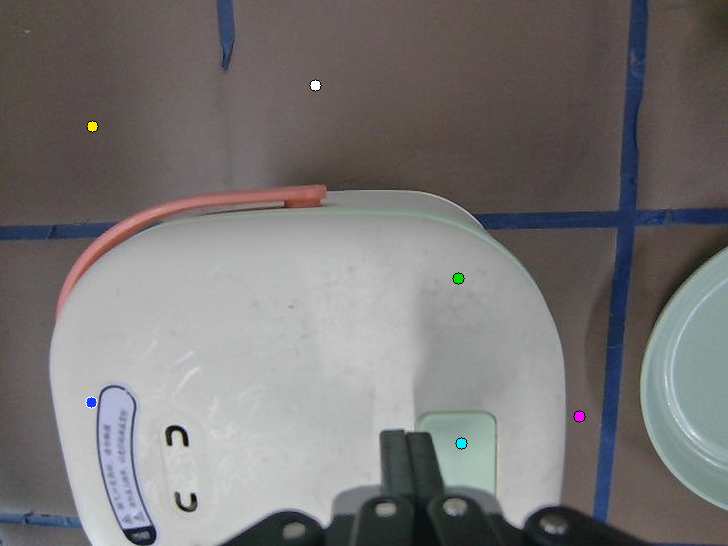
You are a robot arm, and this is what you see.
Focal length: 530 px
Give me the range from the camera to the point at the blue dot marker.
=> 179 mm
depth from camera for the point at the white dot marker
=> 325 mm
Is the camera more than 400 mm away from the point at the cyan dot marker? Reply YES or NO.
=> NO
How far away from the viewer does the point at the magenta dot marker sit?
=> 356 mm
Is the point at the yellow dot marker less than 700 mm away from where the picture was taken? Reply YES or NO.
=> YES
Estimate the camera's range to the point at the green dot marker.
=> 162 mm
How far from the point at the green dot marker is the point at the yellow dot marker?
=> 295 mm
